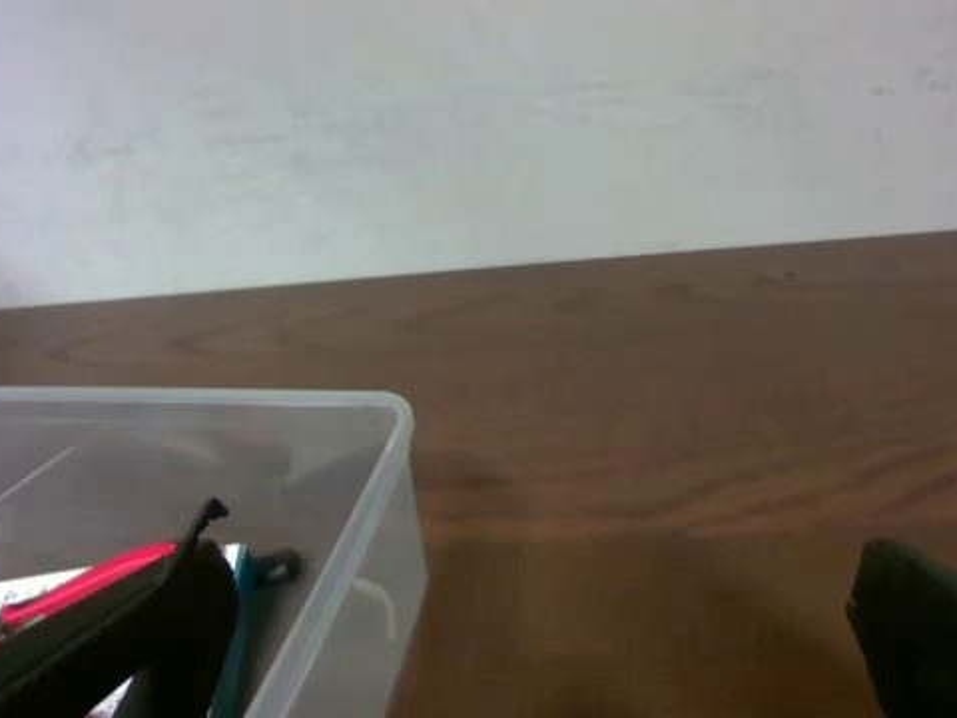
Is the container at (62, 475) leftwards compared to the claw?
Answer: Yes
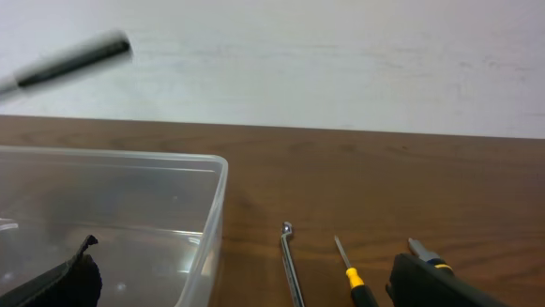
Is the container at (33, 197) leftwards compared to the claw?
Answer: Yes
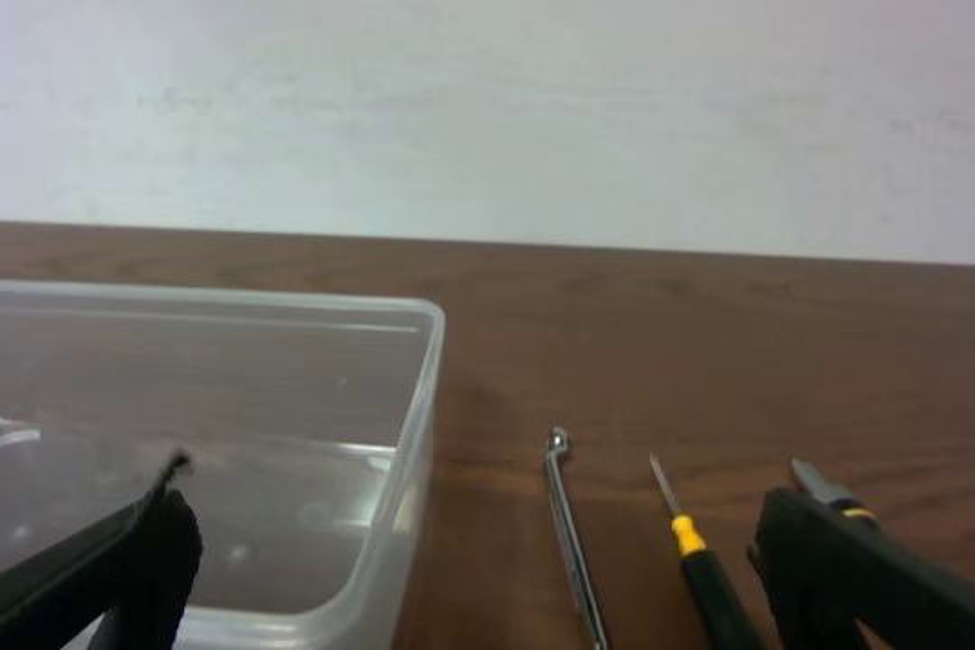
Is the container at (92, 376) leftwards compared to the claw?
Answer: Yes
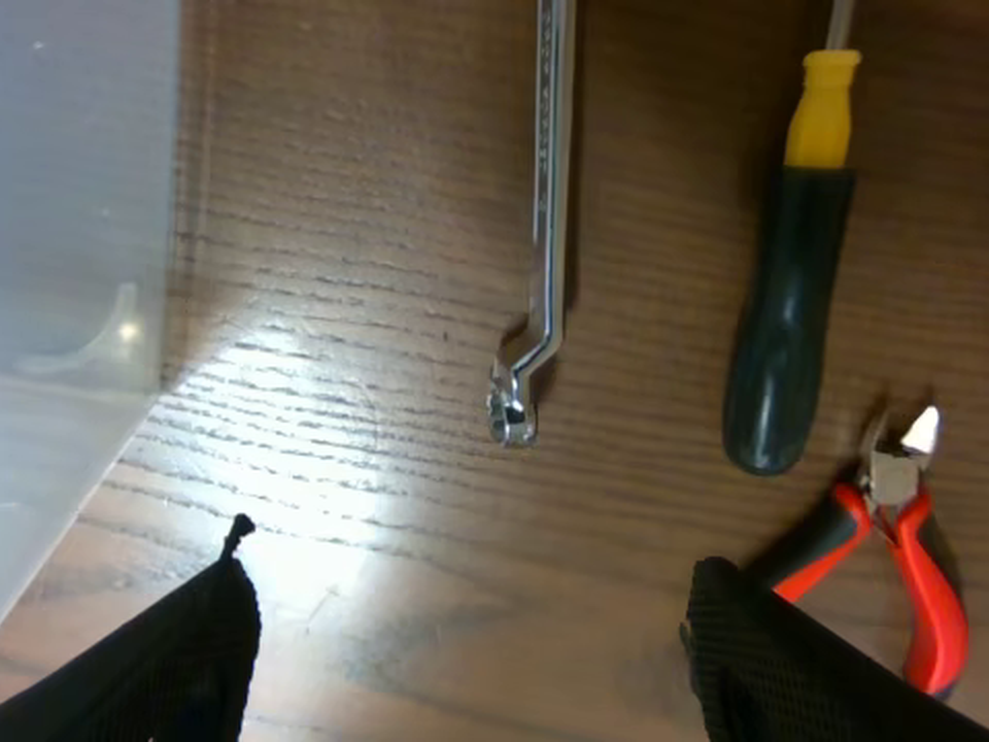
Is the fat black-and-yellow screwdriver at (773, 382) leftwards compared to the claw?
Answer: No
